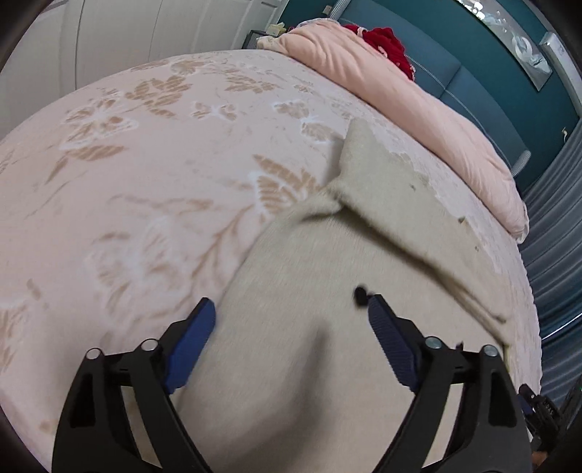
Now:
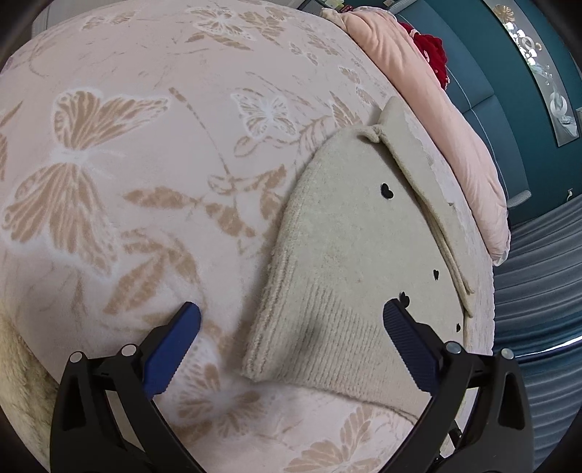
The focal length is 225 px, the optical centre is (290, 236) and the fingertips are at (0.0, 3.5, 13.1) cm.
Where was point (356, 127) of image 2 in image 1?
[298, 207]
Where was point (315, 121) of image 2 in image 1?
[222, 234]
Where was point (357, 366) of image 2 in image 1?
out of view
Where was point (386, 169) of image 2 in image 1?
[363, 245]
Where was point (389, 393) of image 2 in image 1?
out of view
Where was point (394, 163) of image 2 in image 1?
[372, 232]
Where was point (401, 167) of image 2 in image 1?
[385, 234]
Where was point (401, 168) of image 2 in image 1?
[384, 235]
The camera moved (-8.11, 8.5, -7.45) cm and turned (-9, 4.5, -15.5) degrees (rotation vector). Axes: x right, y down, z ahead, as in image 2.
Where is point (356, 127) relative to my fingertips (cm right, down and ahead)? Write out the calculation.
Same point in image 1: (298, 207)
Lens distortion: too large to triangulate
Depth by eye ≈ 25.0 cm
Right of the camera ≈ 8.3 cm
Down from the camera ≈ -13.6 cm
Offset = (right, down, depth) - fingertips = (8.3, -13.6, 25.0) - (0.0, 3.5, 13.1) = (8.3, -17.1, 11.9) cm
Between the fingers? no
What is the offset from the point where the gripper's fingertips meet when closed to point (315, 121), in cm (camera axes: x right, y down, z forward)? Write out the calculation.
Same point in image 1: (222, 234)
Lens distortion: significant, but it mostly cancels in the depth
Without the rotation = (222, 234) rotated by (9, -4.5, 15.5) degrees = (209, 177)
Parallax in x = 209 - 315 = -106 px
Pixels from centre = 209 - 290 = -81 px
Depth = (focal length * move right - pixels from centre * move ahead) / parallax = (225 * (-8.11) - (-81) * (-7.45)) / (-106) = (-1824.75 - 603.45) / (-106) = -2428.2 / (-106) = 22.9 cm
Right of the camera ≈ 2.9 cm
Down from the camera ≈ -13.0 cm
Offset = (right, down, depth) - fingertips = (2.9, -13.0, 22.9) - (0.0, 3.5, 13.1) = (2.9, -16.5, 9.8) cm
Between the fingers? no
